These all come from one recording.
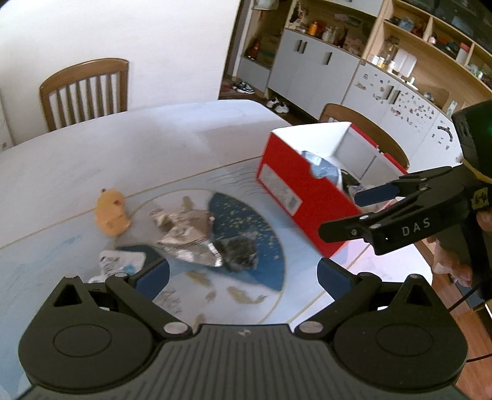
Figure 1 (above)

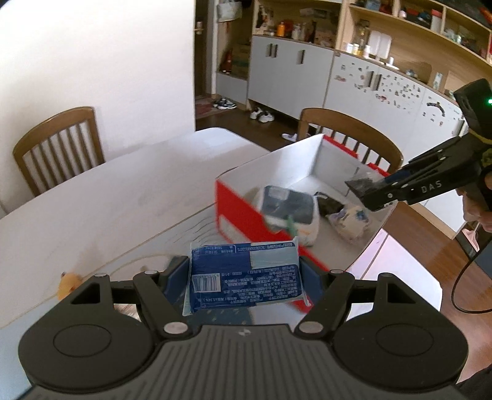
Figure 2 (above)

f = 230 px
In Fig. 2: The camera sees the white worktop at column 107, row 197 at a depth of four hundred twenty-three millimetres.
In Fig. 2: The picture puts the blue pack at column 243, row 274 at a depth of one hundred twenty-six millimetres.
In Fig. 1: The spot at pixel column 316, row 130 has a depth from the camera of four hundred thirty-seven millimetres.
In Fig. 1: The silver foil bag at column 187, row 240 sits two hundred seventy millimetres from the camera.
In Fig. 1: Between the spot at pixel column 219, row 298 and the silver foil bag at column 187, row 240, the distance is eighty-three millimetres.
